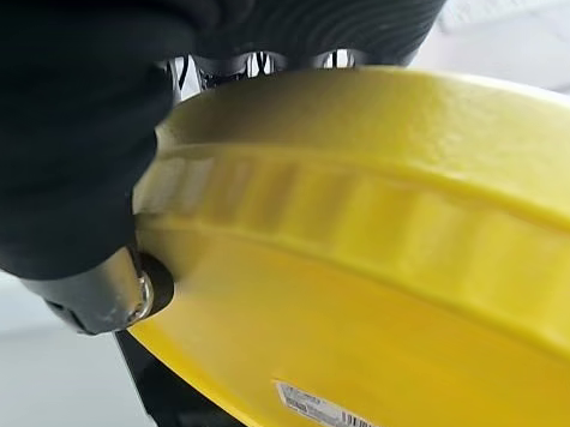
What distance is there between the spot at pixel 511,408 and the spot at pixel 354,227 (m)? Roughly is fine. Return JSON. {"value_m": 0.07}
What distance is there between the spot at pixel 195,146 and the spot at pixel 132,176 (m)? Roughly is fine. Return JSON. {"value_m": 0.02}
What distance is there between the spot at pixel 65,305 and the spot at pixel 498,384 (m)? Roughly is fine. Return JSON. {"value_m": 0.10}
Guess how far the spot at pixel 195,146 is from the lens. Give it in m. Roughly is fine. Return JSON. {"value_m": 0.08}
